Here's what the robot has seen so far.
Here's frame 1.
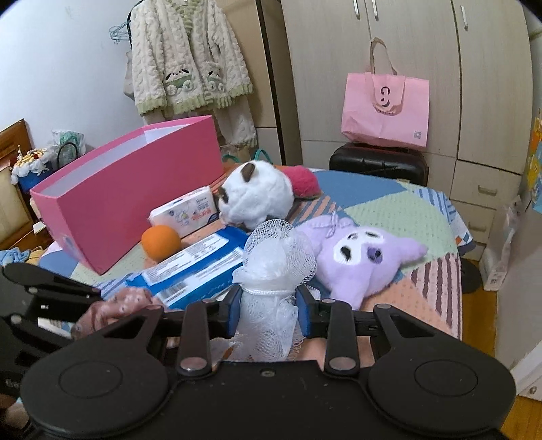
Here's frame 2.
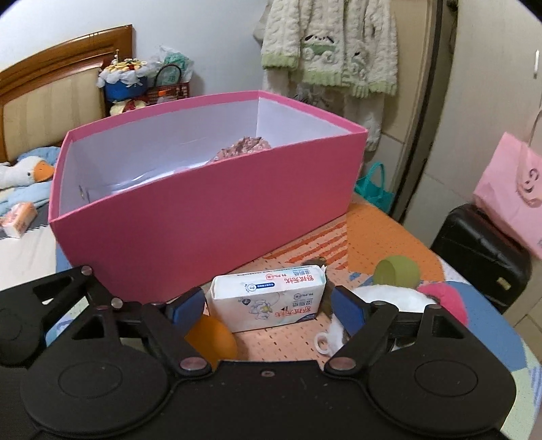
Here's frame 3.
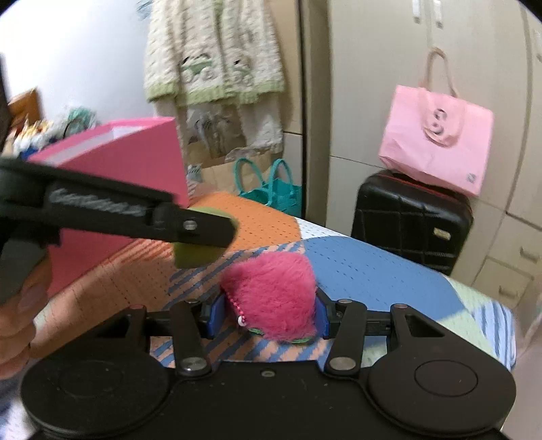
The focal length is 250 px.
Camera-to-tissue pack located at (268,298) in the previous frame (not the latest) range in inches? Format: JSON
{"result_in": 6}
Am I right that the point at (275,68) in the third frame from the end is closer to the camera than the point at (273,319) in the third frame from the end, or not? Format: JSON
{"result": false}
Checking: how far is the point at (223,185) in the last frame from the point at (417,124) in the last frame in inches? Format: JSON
{"result_in": 31}
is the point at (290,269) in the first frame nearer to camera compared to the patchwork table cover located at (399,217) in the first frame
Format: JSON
{"result": true}
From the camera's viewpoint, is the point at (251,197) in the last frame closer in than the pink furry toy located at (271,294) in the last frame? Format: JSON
{"result": false}
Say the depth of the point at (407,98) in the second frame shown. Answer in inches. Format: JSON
{"result_in": 33}
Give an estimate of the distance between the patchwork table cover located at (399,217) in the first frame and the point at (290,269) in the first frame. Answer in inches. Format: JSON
{"result_in": 8}
